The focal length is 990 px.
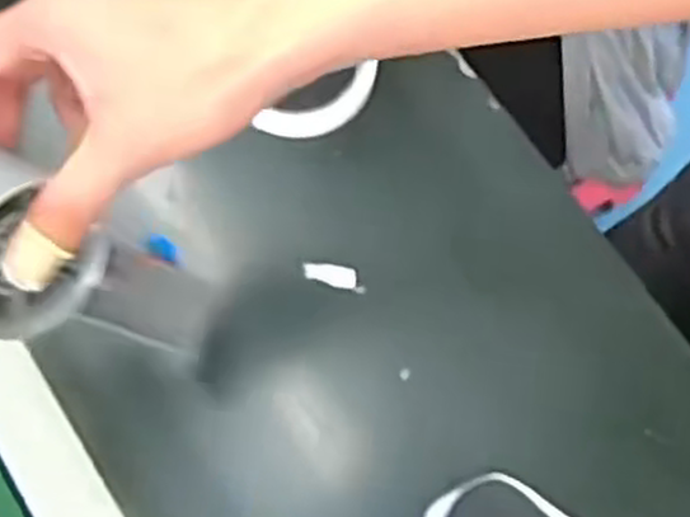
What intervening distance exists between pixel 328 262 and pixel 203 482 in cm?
13.6

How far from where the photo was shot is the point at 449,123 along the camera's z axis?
0.550 metres

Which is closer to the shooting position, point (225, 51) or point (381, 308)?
point (225, 51)

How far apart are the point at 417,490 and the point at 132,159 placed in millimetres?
285

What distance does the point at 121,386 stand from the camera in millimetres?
539

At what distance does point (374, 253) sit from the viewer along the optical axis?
55.8cm

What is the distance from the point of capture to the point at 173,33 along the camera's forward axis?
31.0 centimetres

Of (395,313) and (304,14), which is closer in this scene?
(304,14)

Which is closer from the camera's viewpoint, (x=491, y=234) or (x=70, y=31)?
(x=70, y=31)

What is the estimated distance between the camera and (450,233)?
1.816ft

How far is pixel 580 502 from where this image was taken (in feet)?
1.704

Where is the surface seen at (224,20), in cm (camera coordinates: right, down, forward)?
(-3.8, -7.5, 30.8)

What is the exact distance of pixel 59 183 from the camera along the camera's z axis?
0.321 metres

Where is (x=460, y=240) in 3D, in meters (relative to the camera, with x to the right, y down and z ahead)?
(0.065, -0.010, 0.553)

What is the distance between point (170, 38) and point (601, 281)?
0.321 metres

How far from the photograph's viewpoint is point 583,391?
53.7cm

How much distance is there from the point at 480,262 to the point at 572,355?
2.80 inches

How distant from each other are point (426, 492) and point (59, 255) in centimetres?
27.6

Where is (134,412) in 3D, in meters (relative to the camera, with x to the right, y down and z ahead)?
(-0.113, 0.082, 0.539)

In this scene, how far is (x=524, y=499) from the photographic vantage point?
0.523 metres

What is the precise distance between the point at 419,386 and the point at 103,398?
0.170 m
